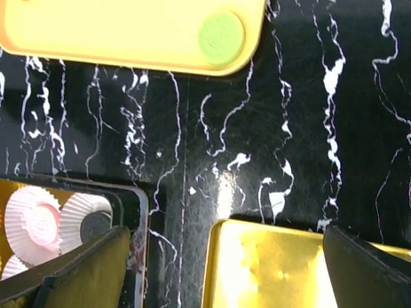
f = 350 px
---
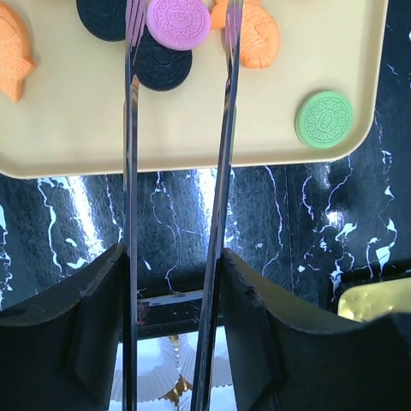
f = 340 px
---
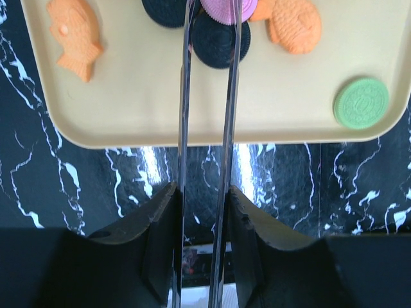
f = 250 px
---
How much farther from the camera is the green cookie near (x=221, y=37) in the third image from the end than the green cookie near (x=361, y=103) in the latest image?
7.6 cm
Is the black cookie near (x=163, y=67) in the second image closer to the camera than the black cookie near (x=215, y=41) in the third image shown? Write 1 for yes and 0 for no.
0
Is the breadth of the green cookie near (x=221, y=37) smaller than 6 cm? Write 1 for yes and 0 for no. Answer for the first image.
1
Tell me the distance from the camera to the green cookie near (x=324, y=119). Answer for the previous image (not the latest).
approximately 26.2 cm
